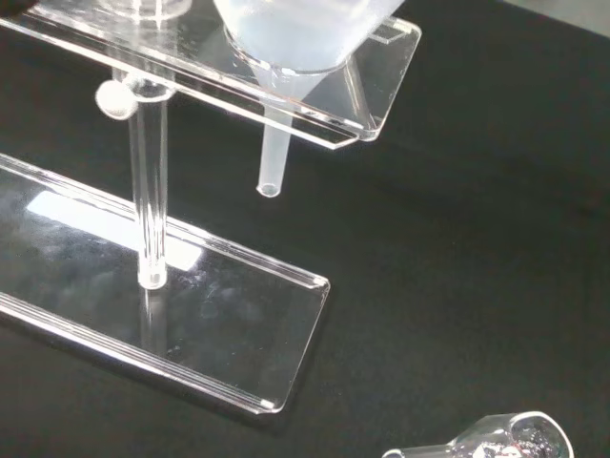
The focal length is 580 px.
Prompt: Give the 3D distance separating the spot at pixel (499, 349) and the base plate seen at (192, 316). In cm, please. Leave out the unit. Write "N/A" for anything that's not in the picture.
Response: 19.1

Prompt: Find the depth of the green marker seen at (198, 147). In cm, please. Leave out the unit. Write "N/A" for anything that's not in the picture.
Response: N/A

